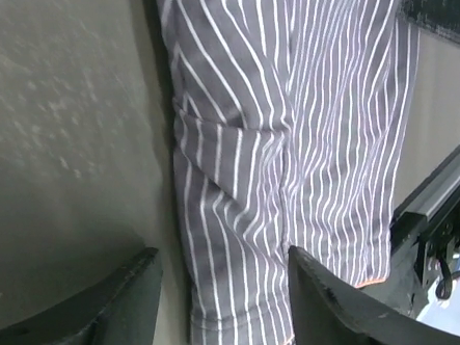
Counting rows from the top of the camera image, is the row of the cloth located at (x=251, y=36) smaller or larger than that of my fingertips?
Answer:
smaller
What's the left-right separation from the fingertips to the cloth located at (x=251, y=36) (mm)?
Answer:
right 9
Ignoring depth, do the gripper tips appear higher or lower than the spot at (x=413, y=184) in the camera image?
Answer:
lower
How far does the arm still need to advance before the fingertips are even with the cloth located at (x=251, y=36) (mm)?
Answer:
40
